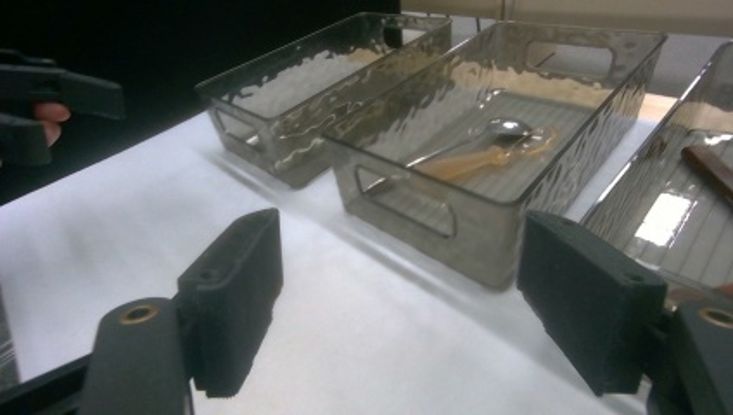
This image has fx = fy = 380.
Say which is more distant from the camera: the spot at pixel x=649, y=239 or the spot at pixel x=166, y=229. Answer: It would be the spot at pixel x=166, y=229.
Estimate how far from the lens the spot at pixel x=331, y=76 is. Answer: That's 522 mm.
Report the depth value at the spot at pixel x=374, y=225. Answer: Approximately 299 mm.
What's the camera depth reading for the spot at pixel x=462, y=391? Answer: That's 198 mm.
